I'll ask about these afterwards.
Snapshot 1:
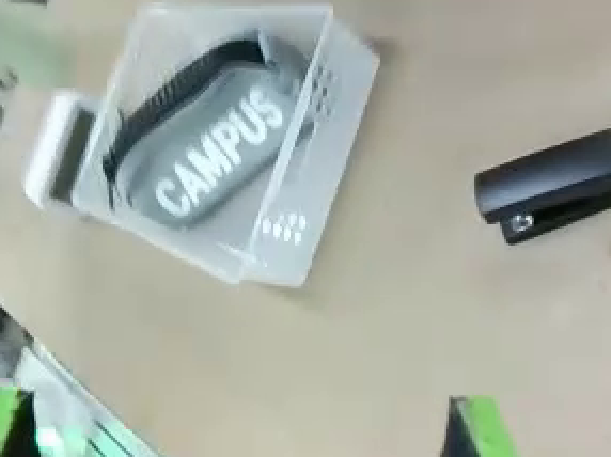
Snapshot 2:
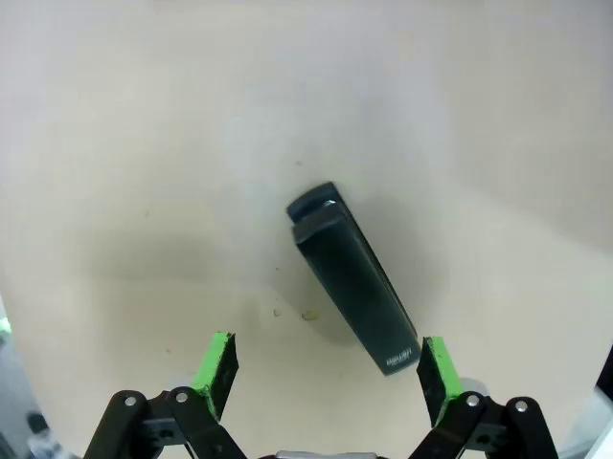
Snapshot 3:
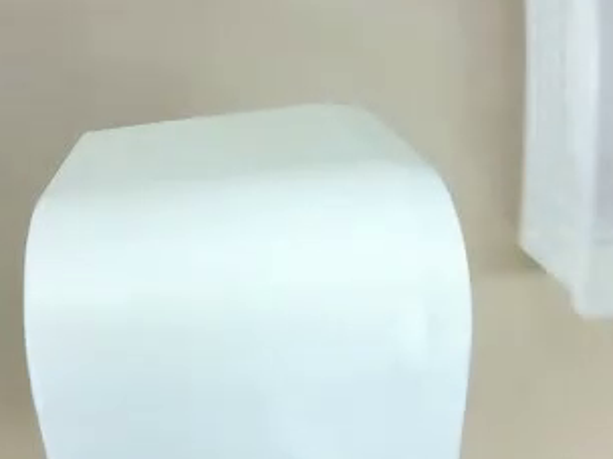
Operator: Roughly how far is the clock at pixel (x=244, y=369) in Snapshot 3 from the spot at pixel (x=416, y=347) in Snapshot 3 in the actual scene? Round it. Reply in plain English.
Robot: Straight-line distance, the clock at pixel (x=244, y=369) in Snapshot 3 to the spot at pixel (x=416, y=347) in Snapshot 3: 0.02 m.
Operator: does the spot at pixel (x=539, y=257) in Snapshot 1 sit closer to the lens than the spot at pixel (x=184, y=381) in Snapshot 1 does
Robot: yes
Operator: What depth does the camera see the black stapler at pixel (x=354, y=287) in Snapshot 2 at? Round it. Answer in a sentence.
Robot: Seen from the camera, the black stapler at pixel (x=354, y=287) in Snapshot 2 lies at a depth of 0.17 m.
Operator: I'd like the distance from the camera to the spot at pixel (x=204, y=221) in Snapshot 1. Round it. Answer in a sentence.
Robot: Measured from the camera, the spot at pixel (x=204, y=221) in Snapshot 1 is 0.68 m away.
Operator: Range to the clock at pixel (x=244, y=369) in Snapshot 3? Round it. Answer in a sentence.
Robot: The clock at pixel (x=244, y=369) in Snapshot 3 lies at roughly 0.08 m from the camera.
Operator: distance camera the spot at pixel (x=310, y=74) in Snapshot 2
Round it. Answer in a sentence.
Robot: The camera depth at the spot at pixel (x=310, y=74) in Snapshot 2 is 0.18 m.
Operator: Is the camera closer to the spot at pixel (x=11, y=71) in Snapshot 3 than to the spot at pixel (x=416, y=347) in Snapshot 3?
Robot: no
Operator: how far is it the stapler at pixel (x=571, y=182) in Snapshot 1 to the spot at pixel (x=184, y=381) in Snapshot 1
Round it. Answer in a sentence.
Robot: The segment joining the stapler at pixel (x=571, y=182) in Snapshot 1 and the spot at pixel (x=184, y=381) in Snapshot 1 has a length of 0.46 m.
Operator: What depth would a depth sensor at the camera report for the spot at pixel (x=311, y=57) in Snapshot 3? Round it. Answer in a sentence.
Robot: The distance from the camera to the spot at pixel (x=311, y=57) in Snapshot 3 is 0.32 m.
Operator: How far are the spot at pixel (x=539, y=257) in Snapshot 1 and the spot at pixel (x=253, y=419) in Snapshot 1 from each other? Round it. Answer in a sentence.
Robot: The straight-line distance between the spot at pixel (x=539, y=257) in Snapshot 1 and the spot at pixel (x=253, y=419) in Snapshot 1 is 0.30 m.
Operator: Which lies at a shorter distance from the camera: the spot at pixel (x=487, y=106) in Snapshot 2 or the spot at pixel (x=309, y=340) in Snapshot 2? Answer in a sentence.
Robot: In the comparison between the spot at pixel (x=487, y=106) in Snapshot 2 and the spot at pixel (x=309, y=340) in Snapshot 2, the closer to the camera is the spot at pixel (x=487, y=106) in Snapshot 2.
